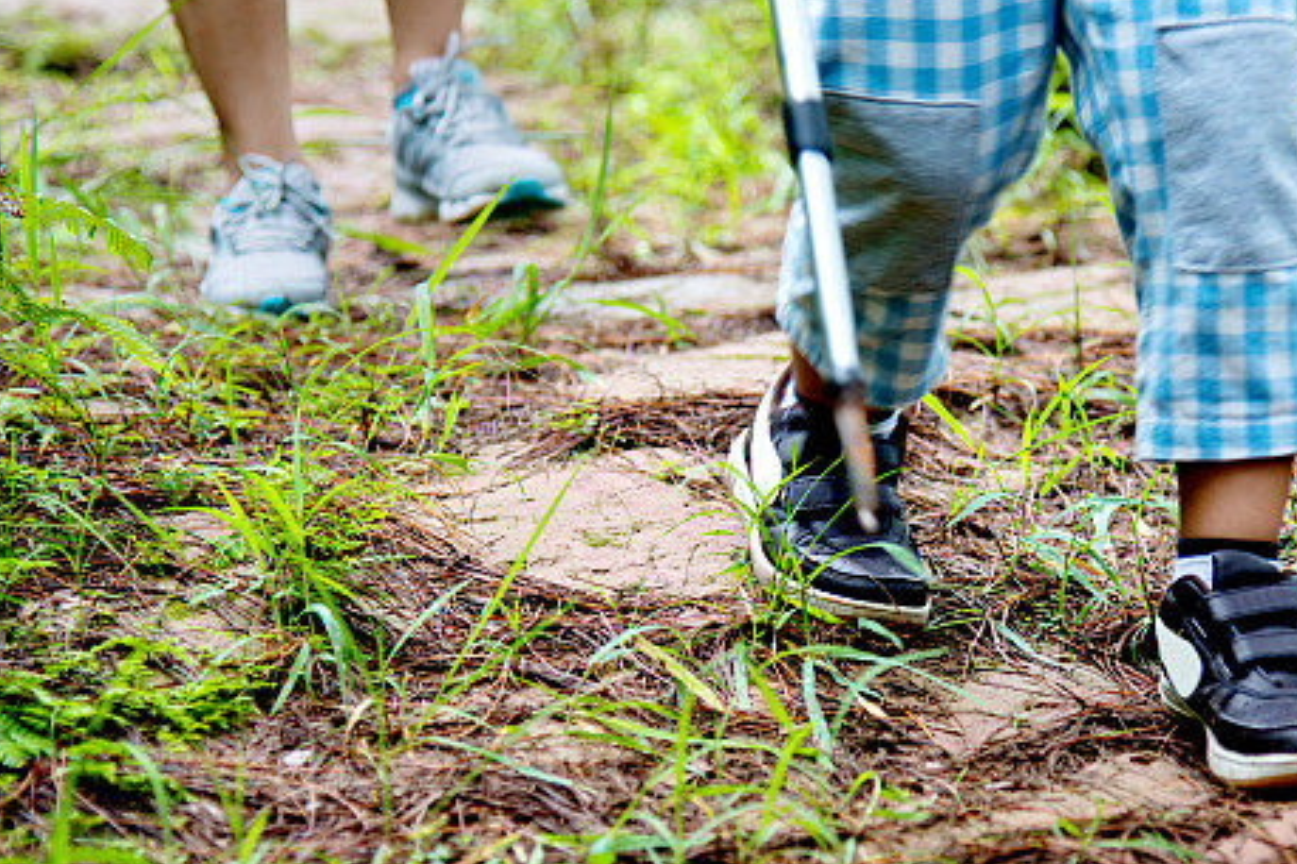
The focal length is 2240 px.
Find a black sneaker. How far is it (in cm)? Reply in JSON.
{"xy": [825, 516], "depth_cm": 134.8}
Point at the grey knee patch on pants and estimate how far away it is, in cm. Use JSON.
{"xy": [1238, 145], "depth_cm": 114.6}
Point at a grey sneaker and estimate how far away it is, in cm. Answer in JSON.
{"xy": [463, 148], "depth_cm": 190.9}
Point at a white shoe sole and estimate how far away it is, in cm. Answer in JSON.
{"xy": [1278, 763], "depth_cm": 114.1}
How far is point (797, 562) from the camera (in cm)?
131.0
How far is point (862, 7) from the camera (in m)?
1.19
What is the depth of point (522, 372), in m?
1.65
